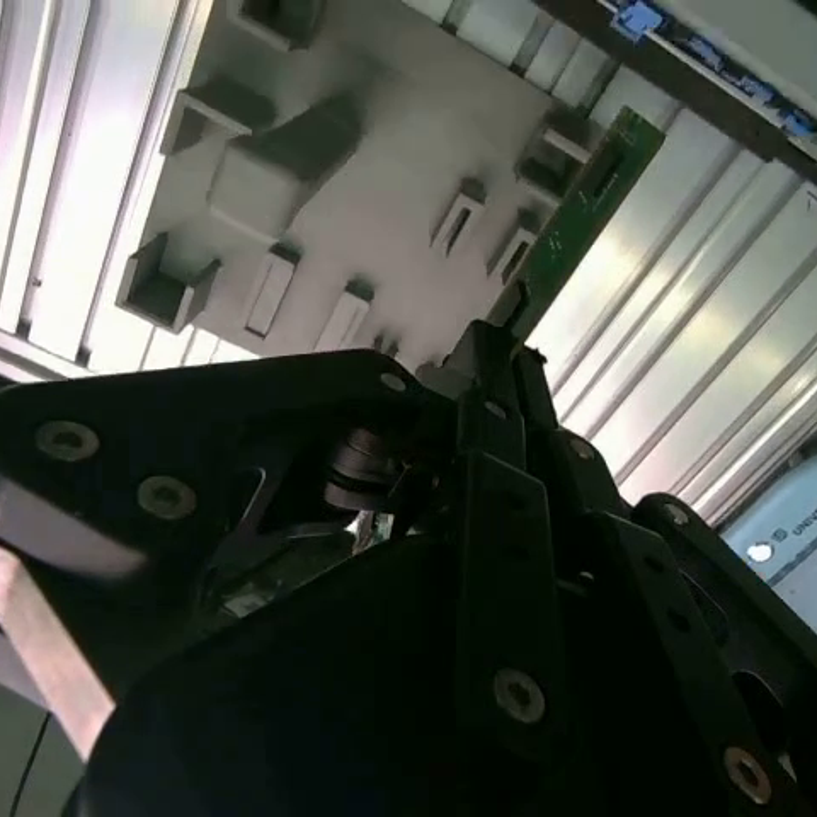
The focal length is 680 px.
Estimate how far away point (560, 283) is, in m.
0.165
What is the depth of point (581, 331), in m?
0.415
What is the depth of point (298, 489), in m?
0.107
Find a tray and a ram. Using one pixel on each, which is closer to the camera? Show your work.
Tray: at (387, 155), depth ≈ 35.9 cm
Ram: at (586, 213), depth ≈ 16.2 cm
Depths: 16.2 < 35.9
Answer: ram
